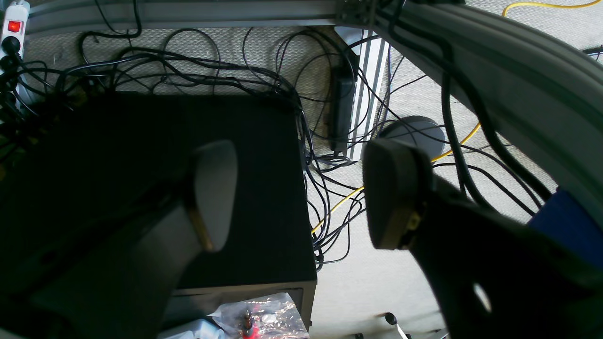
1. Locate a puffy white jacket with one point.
No puffy white jacket visible.
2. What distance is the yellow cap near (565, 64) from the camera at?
Yellow cap not visible.
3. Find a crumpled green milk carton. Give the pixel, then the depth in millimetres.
Not in this picture.
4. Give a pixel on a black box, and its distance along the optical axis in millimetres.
(264, 188), 400 mm
